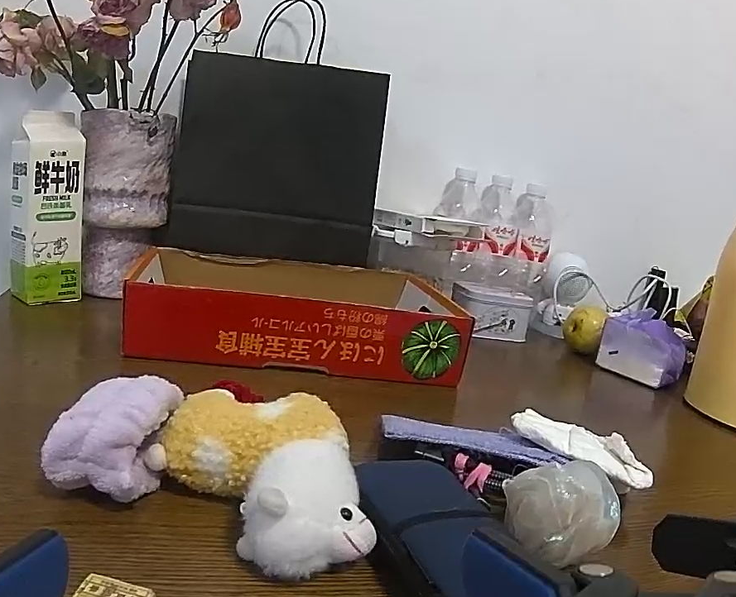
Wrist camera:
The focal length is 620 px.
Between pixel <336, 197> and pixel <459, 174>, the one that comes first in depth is pixel <336, 197>.
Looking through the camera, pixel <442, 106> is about 903mm away.
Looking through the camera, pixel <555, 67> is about 930mm away.
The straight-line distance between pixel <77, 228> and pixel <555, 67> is 758mm.
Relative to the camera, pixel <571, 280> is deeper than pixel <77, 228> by 254mm.
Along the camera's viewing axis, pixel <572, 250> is 1007mm out.
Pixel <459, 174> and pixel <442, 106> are 107mm apart.
